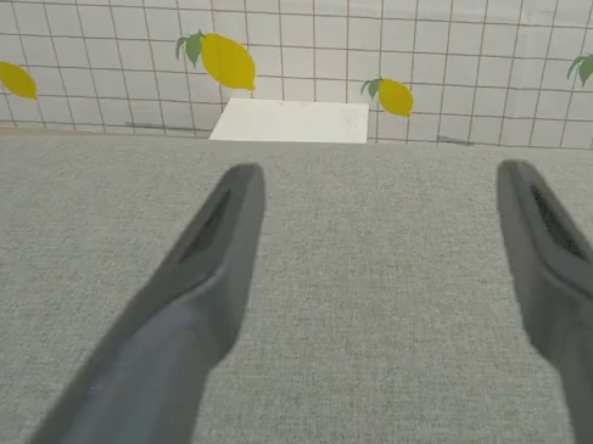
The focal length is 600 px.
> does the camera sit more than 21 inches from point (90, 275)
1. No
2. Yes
1
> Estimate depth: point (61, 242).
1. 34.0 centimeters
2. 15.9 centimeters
1
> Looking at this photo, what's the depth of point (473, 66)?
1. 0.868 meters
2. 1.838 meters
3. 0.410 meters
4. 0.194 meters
1
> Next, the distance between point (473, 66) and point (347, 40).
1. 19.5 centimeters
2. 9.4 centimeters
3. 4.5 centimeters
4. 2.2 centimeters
1
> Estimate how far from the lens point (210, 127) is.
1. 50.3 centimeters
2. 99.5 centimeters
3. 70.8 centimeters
2
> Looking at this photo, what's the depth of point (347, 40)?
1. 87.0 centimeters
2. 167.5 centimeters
1
